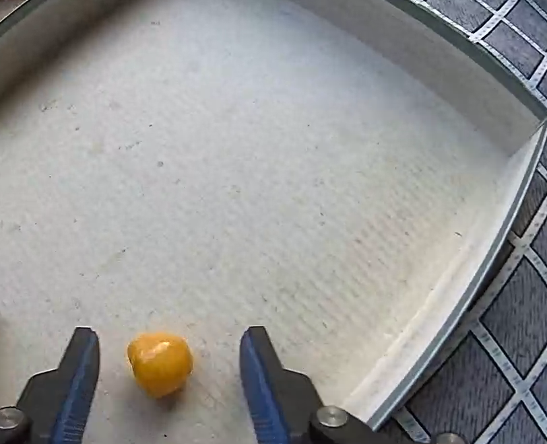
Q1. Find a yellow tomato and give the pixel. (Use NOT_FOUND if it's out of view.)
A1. (159, 363)

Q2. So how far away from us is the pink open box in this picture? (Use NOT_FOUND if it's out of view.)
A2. NOT_FOUND

